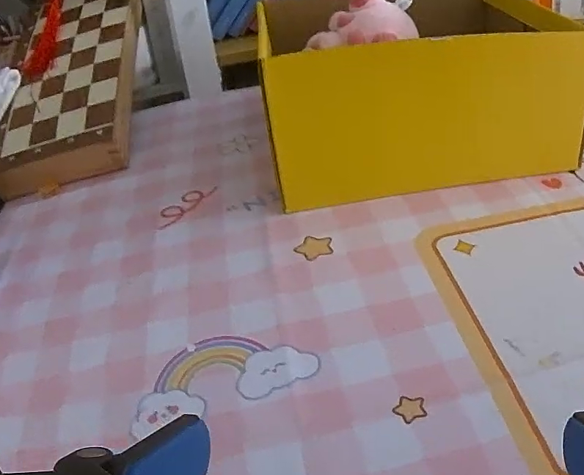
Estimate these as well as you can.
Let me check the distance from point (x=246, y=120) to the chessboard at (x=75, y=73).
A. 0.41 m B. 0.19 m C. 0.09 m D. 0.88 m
B. 0.19 m
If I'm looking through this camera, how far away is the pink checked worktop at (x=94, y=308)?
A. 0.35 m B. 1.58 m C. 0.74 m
A. 0.35 m
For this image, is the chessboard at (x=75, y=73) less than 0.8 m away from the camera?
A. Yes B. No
A. Yes
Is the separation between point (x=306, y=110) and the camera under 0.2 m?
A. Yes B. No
B. No
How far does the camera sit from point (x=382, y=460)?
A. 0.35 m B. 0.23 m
B. 0.23 m
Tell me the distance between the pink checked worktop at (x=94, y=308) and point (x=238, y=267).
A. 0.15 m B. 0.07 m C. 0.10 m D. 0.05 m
C. 0.10 m
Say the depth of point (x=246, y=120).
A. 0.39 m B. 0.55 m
B. 0.55 m
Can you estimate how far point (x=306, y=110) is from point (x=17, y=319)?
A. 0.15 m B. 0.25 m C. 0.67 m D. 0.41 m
B. 0.25 m
